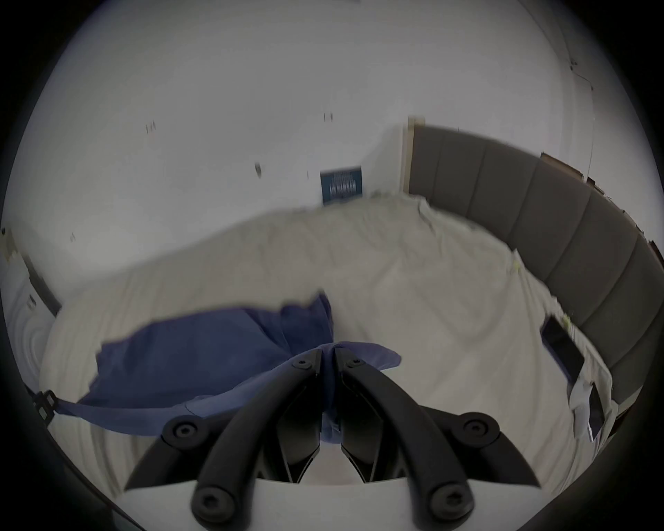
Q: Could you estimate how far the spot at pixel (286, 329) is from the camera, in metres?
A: 0.297
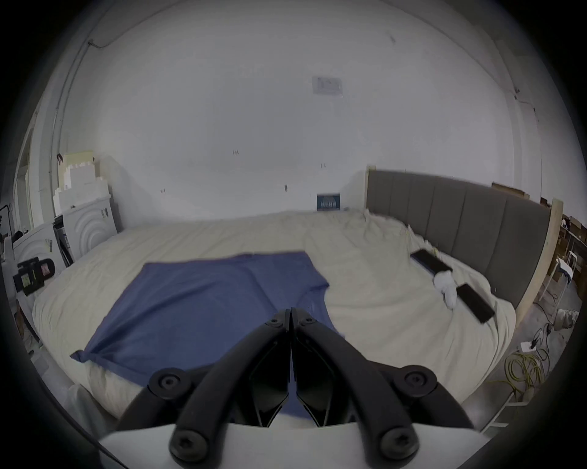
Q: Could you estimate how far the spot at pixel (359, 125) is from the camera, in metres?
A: 1.062
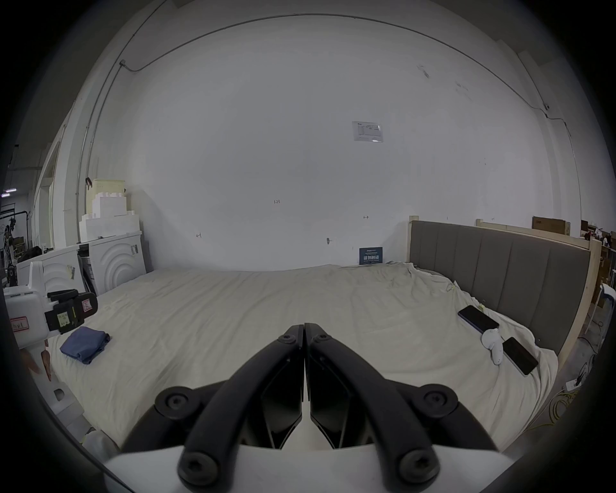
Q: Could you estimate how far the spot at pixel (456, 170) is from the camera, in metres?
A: 1.125
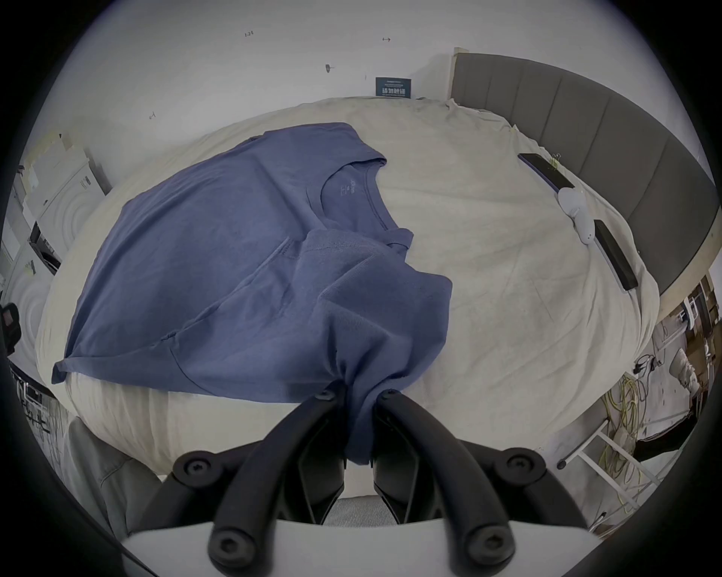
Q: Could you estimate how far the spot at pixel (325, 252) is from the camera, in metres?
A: 0.160
